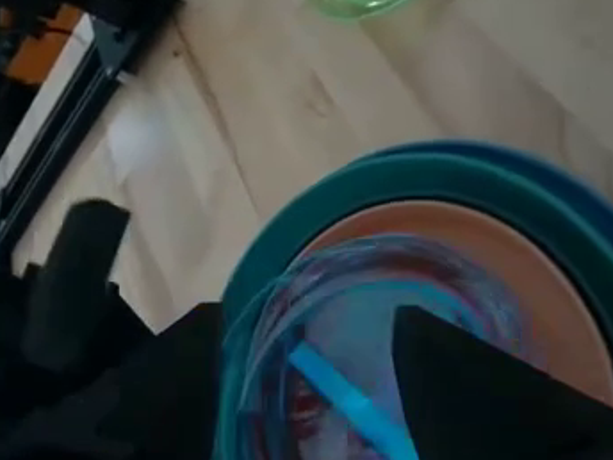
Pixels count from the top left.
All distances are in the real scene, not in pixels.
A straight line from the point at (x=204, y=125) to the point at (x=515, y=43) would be 11 in long.
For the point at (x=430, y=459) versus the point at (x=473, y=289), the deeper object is the point at (x=473, y=289).
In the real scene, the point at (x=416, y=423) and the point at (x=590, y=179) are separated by 8 in, point to point.
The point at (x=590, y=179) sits 11 in from the camera.
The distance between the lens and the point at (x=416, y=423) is 4 in.
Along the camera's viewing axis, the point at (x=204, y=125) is 19 in out.
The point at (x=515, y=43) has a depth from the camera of 12 in.
